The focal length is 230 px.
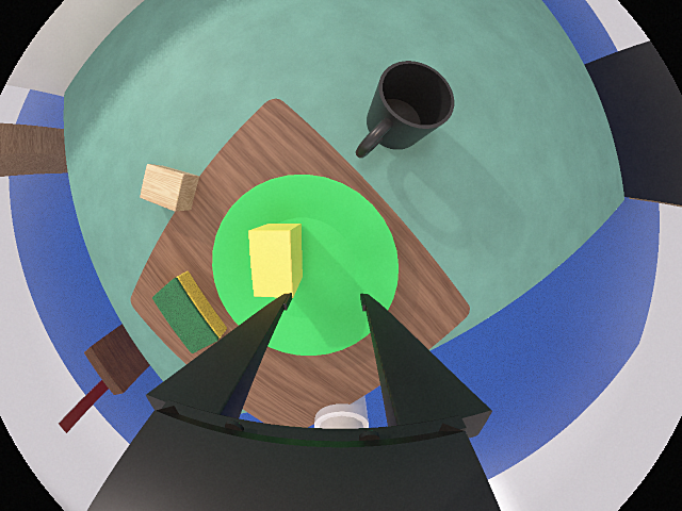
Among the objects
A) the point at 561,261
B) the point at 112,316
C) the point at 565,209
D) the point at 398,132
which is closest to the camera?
the point at 398,132

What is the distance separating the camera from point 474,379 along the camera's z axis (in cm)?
127.7

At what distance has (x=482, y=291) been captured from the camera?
28.0cm

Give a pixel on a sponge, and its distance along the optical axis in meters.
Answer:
[189,313], 0.246 meters

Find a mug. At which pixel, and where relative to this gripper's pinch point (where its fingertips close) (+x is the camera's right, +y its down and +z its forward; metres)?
(411, 102), offset (0.090, -0.199, 0.052)

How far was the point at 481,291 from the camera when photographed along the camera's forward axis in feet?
0.920

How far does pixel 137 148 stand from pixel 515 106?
21.55 inches

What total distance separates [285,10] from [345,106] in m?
0.192

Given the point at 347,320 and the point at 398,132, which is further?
the point at 347,320

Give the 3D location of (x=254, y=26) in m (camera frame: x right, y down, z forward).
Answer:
(-0.117, -0.311, 0.192)

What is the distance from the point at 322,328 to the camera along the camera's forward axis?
277mm

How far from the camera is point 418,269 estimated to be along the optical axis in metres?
0.271

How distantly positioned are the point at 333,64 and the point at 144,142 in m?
0.281

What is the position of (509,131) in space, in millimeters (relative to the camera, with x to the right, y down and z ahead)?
(230, -169, 229)

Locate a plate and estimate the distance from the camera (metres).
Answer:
(329,260), 0.263 metres

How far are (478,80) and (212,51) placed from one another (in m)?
0.363

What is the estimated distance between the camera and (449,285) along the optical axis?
0.908 feet

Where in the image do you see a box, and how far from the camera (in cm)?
(276,259), 19.6 cm

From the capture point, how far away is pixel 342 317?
0.900 feet

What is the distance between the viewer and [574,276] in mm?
1122

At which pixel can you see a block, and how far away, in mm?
(168, 187), 209 mm

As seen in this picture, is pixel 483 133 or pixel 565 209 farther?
pixel 565 209
